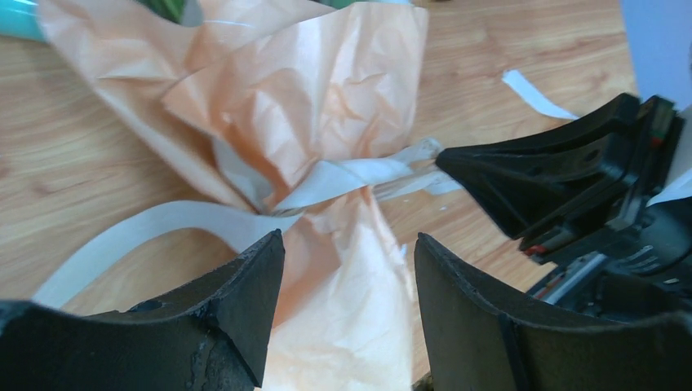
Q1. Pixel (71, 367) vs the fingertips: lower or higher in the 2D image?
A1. lower

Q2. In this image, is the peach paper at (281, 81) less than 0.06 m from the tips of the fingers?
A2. no

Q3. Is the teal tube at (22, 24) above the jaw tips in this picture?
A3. yes

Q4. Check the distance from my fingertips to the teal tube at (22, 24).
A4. around 0.209 m

